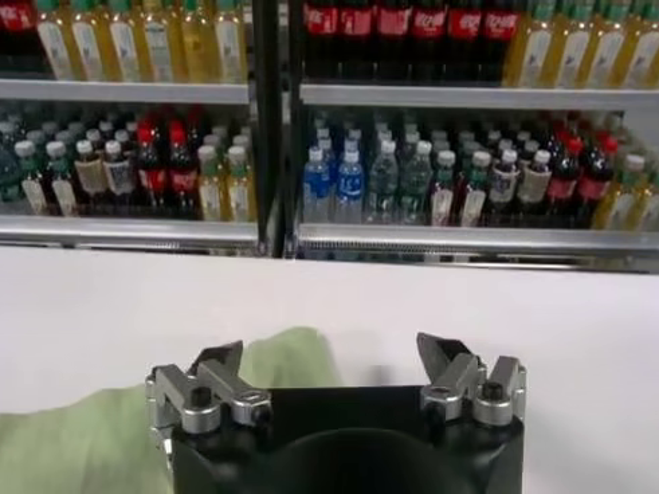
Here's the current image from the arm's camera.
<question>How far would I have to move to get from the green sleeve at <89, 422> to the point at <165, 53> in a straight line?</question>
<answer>The distance is about 88.4 centimeters.</answer>
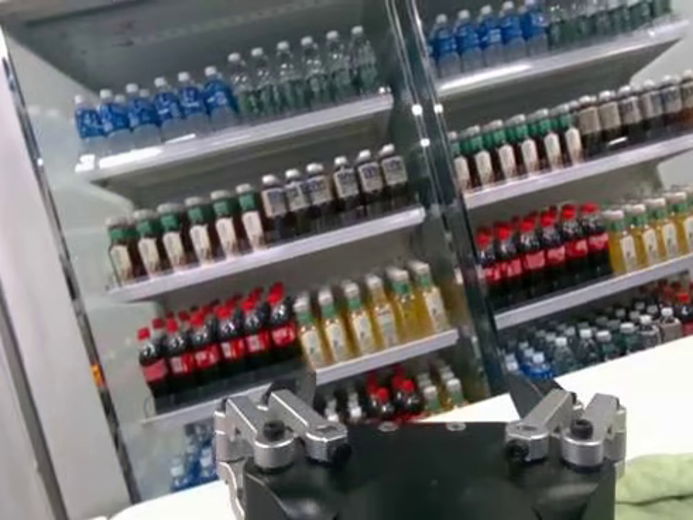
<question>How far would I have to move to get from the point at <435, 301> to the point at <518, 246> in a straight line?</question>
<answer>The distance is about 30.5 centimeters.</answer>
